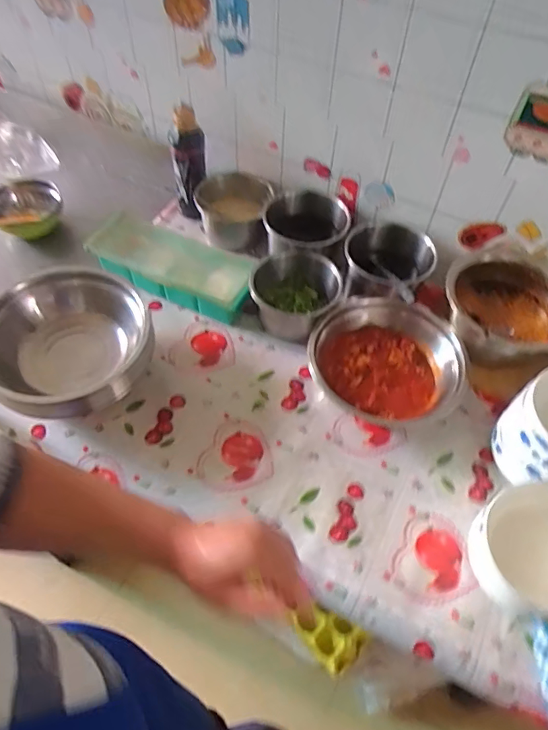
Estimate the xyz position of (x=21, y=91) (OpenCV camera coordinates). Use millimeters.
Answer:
(-585, -633, 1137)

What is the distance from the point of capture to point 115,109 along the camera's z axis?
3.393 feet

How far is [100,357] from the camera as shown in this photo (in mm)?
771

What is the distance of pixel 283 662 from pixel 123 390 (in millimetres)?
883

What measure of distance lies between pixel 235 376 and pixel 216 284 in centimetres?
16.8

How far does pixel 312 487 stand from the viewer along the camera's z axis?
70.4 cm

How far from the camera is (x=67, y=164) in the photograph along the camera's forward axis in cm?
118.6

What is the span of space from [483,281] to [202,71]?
0.626 metres

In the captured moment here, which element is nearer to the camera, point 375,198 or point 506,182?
point 506,182

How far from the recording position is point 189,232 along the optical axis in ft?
3.303

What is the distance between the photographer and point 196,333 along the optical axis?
85.8 centimetres

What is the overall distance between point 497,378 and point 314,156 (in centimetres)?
50.6

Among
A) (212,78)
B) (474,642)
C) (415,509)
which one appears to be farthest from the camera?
(212,78)

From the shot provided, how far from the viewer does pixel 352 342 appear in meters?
0.819

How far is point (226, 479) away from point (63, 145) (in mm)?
915

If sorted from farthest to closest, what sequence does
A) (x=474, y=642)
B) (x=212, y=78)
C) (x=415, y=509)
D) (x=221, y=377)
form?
(x=212, y=78) → (x=221, y=377) → (x=415, y=509) → (x=474, y=642)

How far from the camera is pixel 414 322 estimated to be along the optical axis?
803mm

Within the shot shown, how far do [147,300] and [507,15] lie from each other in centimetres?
67.7

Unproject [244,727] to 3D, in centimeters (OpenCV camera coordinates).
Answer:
(-6.8, 83.0, 112.3)

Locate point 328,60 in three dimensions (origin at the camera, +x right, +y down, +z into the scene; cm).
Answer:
(8.5, -47.7, 77.0)

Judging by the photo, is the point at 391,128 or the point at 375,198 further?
the point at 375,198

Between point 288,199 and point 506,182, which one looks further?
point 288,199

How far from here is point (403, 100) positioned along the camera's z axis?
0.765m
